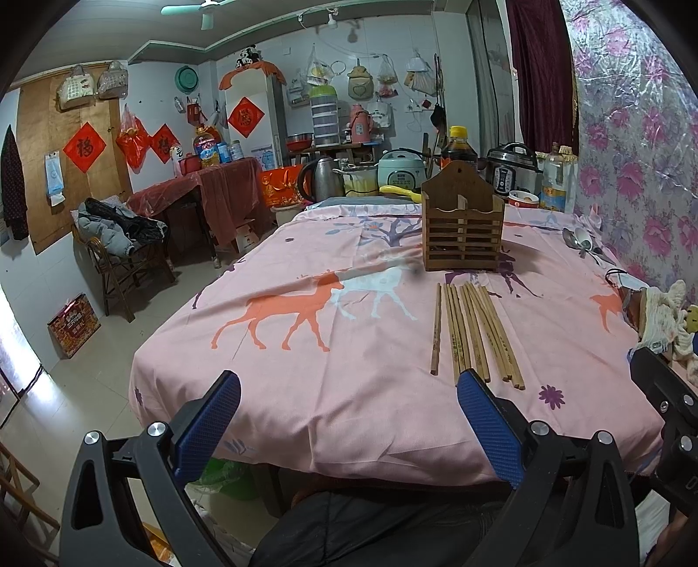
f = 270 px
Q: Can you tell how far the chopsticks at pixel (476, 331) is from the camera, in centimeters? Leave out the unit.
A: 32.3
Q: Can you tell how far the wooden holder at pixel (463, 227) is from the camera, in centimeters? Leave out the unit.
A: 42.5
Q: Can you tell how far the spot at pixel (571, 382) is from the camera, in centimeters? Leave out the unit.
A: 22.3
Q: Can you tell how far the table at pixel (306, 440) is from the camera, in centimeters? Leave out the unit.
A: 23.3
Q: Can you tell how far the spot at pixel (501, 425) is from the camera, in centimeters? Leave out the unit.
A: 7.1
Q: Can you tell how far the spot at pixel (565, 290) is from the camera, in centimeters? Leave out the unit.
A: 36.5
